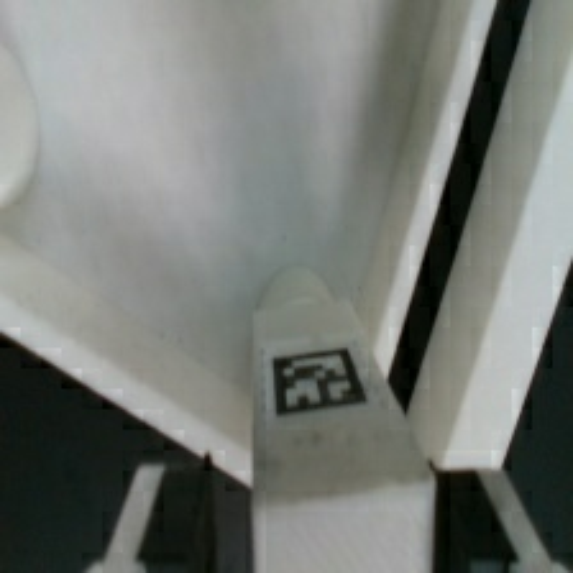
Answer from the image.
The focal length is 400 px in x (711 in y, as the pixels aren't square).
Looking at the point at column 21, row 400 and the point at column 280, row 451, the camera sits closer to the point at column 280, row 451.
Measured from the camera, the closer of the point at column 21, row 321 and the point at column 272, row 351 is the point at column 272, row 351.
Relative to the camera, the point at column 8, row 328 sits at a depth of 124 mm.
